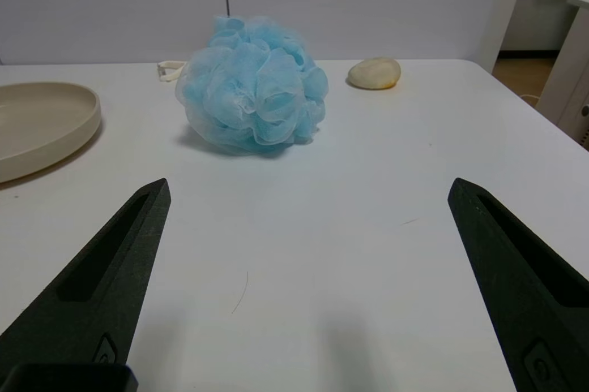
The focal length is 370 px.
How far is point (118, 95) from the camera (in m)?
0.489
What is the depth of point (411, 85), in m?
0.512
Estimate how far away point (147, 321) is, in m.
0.221
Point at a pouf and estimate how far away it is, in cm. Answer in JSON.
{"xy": [254, 85], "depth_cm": 31.5}
